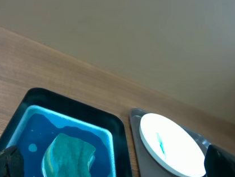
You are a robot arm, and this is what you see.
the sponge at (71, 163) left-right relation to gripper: left
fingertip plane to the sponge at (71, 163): 11 cm
